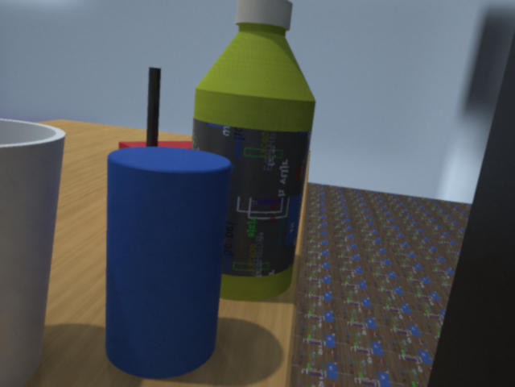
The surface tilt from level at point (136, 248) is 90°.
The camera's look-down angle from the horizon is 15°.
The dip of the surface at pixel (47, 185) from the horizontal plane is 83°.
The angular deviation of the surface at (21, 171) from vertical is 6°.
